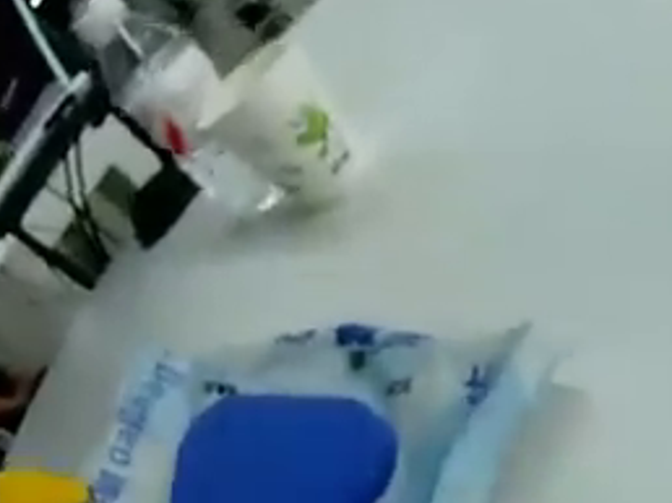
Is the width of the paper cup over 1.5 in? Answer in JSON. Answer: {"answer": true}
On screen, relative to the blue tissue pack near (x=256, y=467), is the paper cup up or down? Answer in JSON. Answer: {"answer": "up"}
